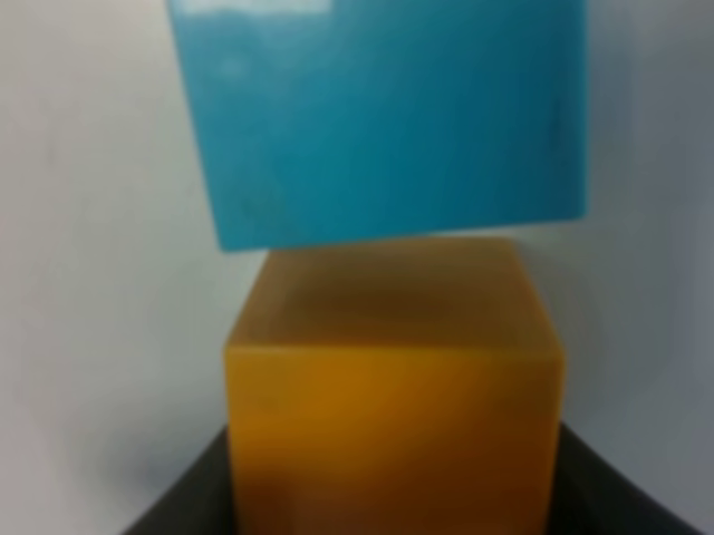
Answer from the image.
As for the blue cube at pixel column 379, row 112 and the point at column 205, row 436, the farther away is the point at column 205, row 436.
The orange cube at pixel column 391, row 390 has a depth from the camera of 81mm.
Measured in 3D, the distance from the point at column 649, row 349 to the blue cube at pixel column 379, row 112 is 75mm.
